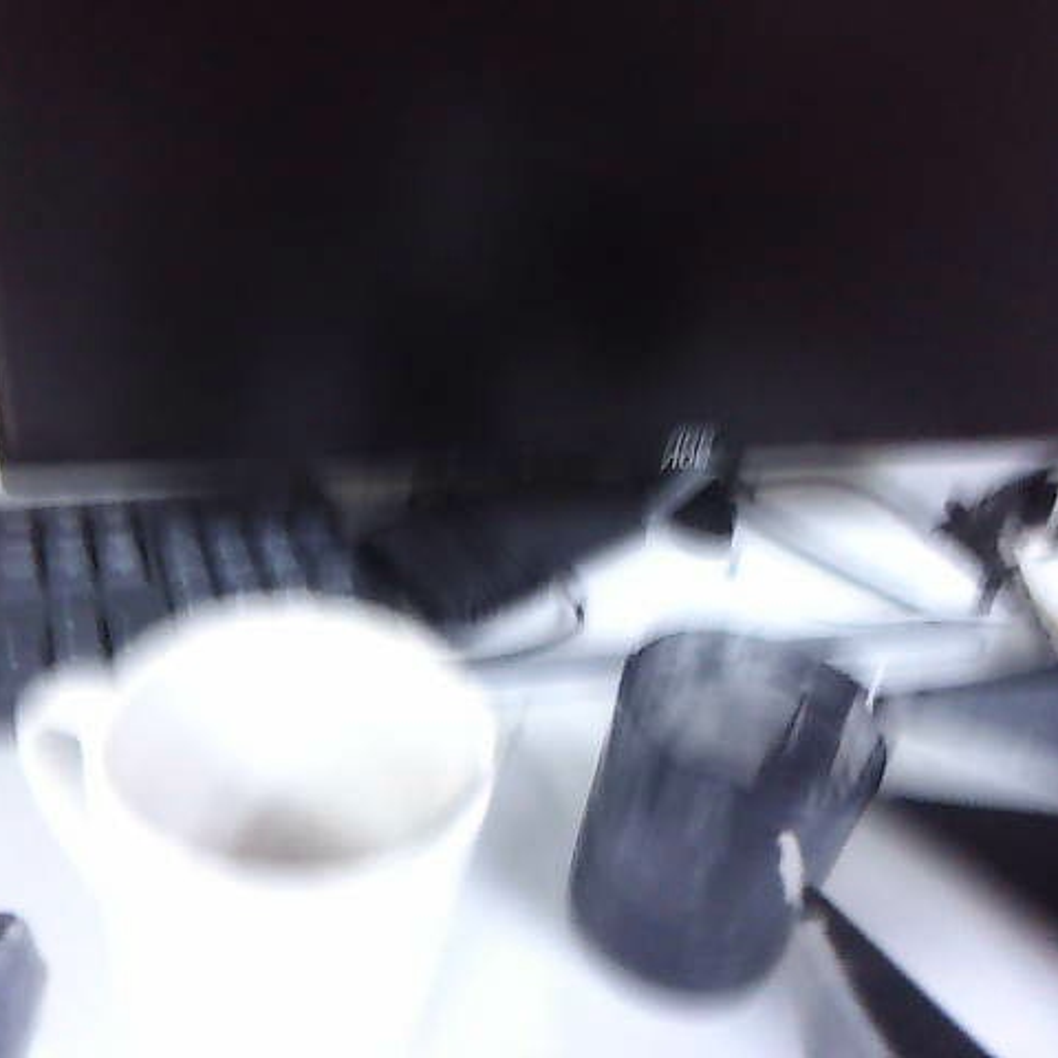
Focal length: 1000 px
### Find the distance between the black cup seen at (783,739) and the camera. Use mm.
About 302 mm

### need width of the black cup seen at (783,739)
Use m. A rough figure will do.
About 0.07 m

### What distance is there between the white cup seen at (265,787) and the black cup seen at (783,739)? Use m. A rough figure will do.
About 0.15 m

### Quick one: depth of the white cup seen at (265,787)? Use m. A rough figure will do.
About 0.26 m

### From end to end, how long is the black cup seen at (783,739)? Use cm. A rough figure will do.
About 11 cm

